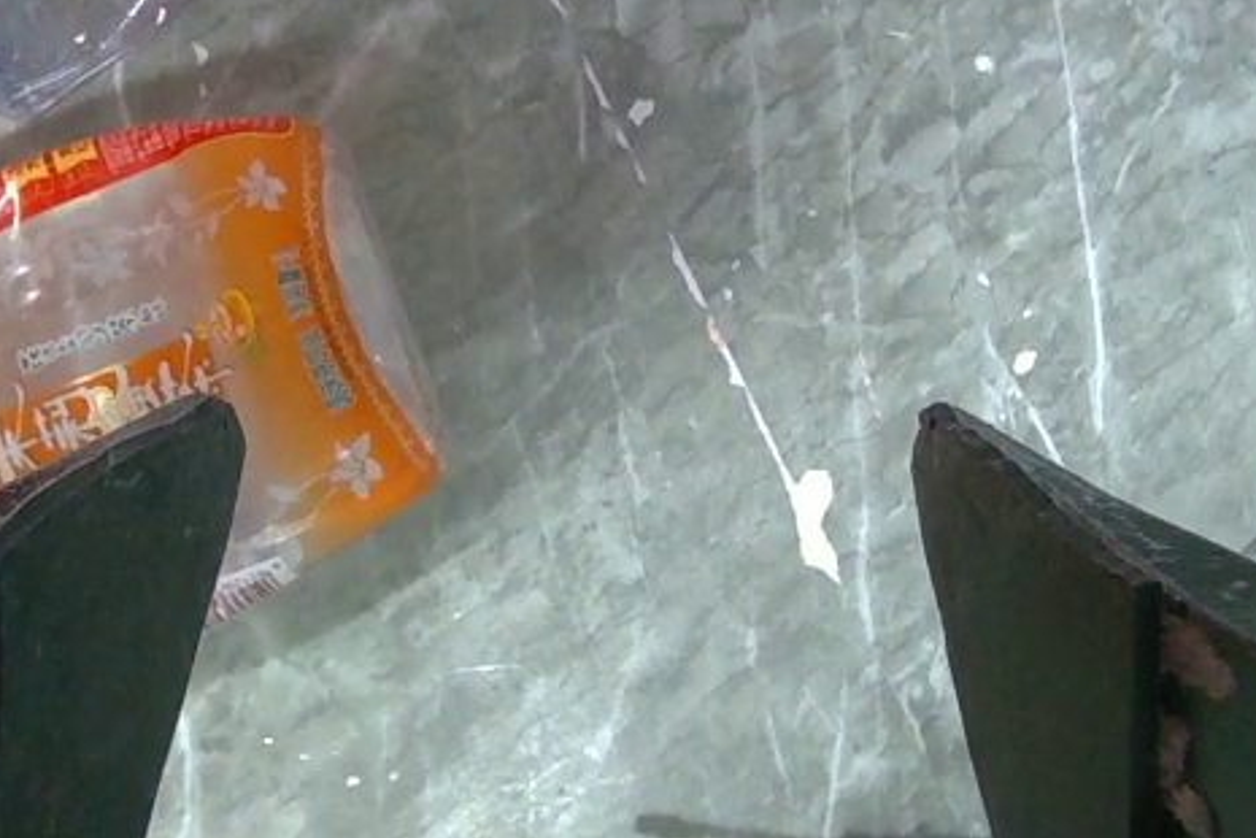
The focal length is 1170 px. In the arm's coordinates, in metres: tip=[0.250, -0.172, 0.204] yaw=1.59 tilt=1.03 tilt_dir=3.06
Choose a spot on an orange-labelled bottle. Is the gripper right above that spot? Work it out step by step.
Orange-labelled bottle: at (101, 333)
Going straight down, the gripper lands at: (489, 434)
Gap right in the image ≈ -0.095 m
Gap up in the image ≈ 0.022 m
Image right, in the arm's axes = (cos(yaw), sin(yaw)) = (cos(1.59), sin(1.59)) = (-0.019, 1.000)
Image up, in the arm's axes = (-sin(yaw), cos(yaw)) = (-1.000, -0.019)
Move = gap right * image right + gap up * image up = -0.095 * (-0.019, 1.000) + 0.022 * (-1.000, -0.019) = (-0.020, -0.095) m
Goal = tip + move = (0.250, -0.172) + (-0.020, -0.095) = (0.230, -0.267) m
Length of the move = sqrt((-0.020)^2 + (-0.095)^2) = 0.097 m
Lined up (within 0.02 m)? 0.097 >= 0.02, so no
